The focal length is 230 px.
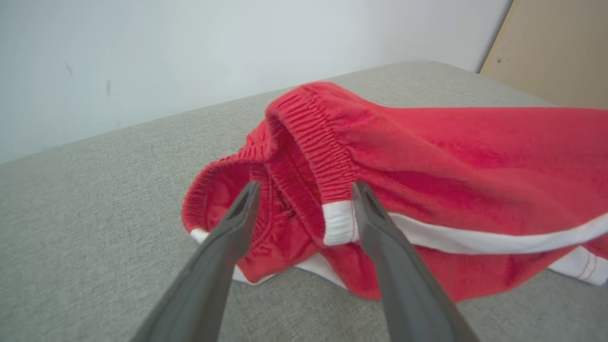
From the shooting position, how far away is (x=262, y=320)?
12.2 centimetres

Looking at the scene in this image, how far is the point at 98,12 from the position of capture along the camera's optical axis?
277 millimetres

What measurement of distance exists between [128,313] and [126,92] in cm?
35.7

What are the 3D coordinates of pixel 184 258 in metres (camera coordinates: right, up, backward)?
(-0.075, -0.047, -0.141)

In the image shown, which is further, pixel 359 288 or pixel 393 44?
pixel 393 44

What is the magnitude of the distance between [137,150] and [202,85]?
23.8cm

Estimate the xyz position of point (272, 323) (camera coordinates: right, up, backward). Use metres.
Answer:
(-0.018, -0.076, -0.122)

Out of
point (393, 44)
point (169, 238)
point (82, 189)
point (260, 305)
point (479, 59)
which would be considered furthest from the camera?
point (479, 59)

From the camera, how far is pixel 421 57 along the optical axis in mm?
682

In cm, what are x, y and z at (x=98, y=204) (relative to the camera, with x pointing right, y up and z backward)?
(-15.4, -1.7, -16.5)

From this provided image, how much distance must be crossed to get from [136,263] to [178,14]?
0.362 m

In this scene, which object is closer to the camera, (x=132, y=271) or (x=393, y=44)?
(x=132, y=271)

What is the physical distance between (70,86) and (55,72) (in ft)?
0.073

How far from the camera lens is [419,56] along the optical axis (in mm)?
676

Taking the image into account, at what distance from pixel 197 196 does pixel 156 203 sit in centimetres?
6.2

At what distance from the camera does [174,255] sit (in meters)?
0.142

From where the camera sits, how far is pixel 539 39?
708mm

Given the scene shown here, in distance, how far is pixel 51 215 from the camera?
156mm

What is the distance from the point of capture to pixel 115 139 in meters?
0.225

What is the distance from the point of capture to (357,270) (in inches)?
5.18

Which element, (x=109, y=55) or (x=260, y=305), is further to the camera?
(x=109, y=55)

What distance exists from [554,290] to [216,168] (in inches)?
9.47

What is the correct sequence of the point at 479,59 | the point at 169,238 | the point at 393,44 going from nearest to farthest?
the point at 169,238 → the point at 393,44 → the point at 479,59
